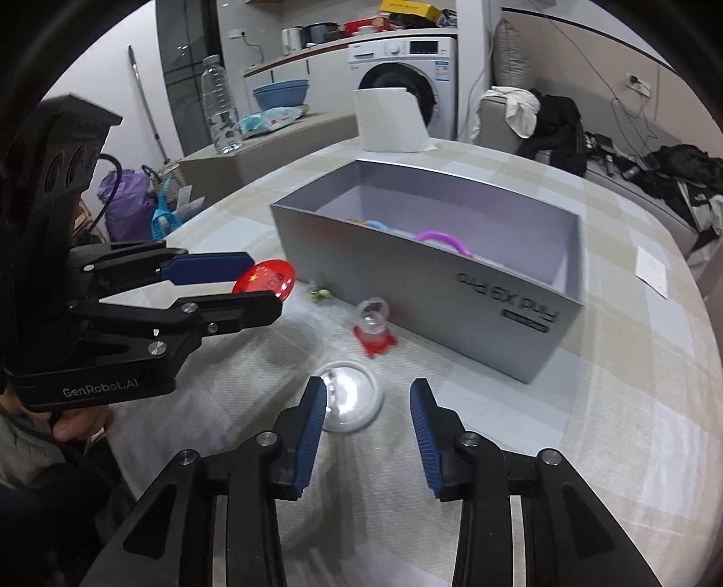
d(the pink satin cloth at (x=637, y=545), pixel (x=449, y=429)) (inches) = Not found
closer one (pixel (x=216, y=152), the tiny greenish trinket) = tiny greenish trinket
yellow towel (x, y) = Not in the image
